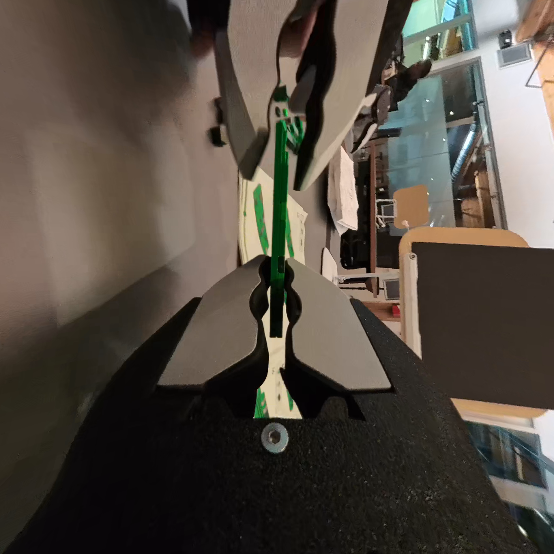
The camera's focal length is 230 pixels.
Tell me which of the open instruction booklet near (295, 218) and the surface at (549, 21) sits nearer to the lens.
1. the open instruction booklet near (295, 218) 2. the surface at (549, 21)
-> 1
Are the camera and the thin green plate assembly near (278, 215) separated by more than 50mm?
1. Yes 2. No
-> 1
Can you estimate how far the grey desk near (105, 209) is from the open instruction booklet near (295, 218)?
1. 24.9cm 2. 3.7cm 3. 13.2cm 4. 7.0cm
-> 1
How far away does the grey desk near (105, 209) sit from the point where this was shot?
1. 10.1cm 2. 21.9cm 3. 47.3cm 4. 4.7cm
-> 1
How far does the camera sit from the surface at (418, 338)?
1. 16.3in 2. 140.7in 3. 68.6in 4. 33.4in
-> 1
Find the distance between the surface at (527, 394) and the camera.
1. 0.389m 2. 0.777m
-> 1
